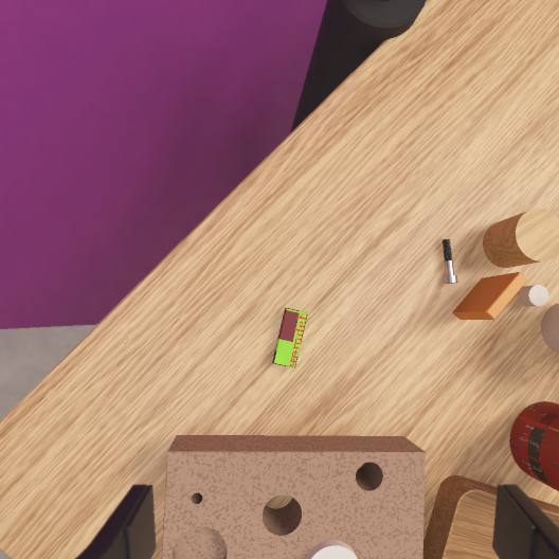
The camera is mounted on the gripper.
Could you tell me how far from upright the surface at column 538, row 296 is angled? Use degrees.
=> 90°
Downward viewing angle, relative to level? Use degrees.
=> 83°
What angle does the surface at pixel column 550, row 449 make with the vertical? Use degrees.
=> 0°
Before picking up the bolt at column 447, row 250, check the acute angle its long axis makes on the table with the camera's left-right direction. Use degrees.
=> 84°
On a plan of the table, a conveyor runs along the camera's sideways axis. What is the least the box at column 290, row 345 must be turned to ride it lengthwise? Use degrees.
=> 77°
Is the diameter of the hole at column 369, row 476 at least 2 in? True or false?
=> false
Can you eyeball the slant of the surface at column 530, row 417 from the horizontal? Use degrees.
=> 90°
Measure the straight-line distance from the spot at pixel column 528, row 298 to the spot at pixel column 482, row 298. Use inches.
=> 2 in
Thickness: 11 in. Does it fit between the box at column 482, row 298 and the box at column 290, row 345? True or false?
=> false
